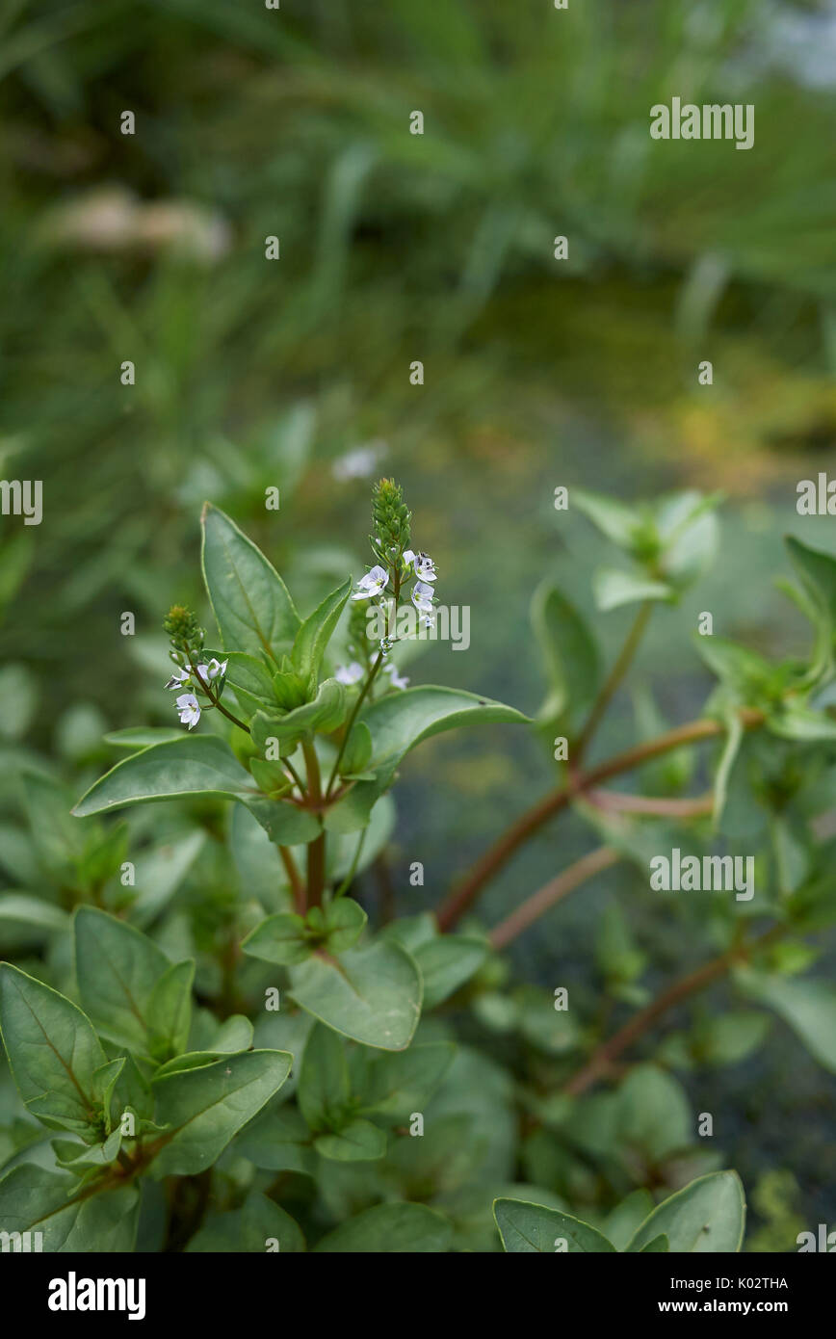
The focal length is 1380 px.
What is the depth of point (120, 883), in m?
0.317
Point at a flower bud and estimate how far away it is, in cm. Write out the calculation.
Location: (389, 521)
Opposite edges: (387, 480), (391, 564)
Span in the image = √((391 − 387)² + (564 − 480)²) = 84 px
Physical span ≈ 1.4 cm
Depth = focal length × physical span ÷ span in the image = 1380 × 1.4 ÷ 84 = 23.0 cm
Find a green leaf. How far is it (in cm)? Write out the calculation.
Location: (170, 775)
Opposite edges: (82, 796), (239, 763)
Span in the image = √((239 − 82)² + (796 − 763)²) = 160 px
Physical span ≈ 2.9 cm
Depth = focal length × physical span ÷ span in the image = 1380 × 2.9 ÷ 160 = 25.0 cm
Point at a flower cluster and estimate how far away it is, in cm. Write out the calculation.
Location: (393, 573)
Opposite edges: (393, 683), (398, 487)
Span in the image = √((398 − 393)² + (683 − 487)²) = 196 px
Physical span ≈ 3.2 cm
Depth = focal length × physical span ÷ span in the image = 1380 × 3.2 ÷ 196 = 22.5 cm
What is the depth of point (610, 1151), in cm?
32.5
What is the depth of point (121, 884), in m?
0.316
